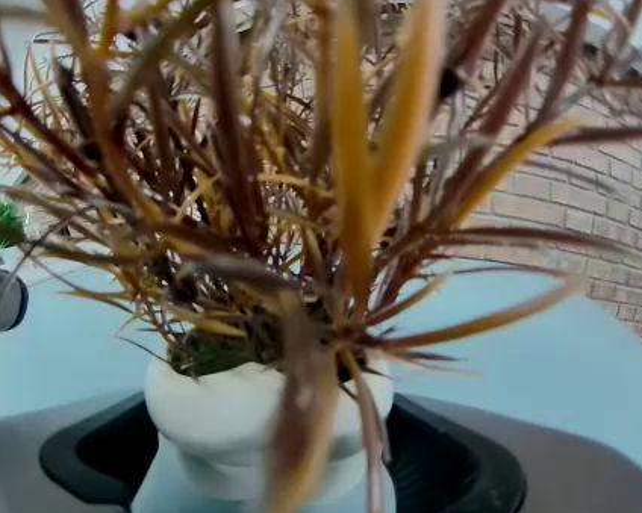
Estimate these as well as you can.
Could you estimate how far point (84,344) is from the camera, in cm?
15.8

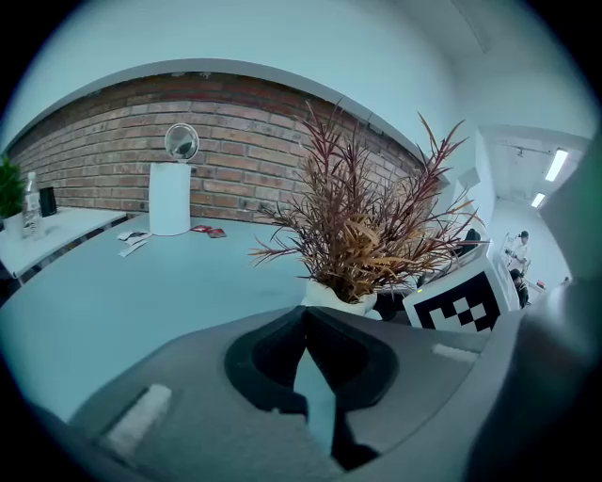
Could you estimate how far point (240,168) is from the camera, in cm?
55.4

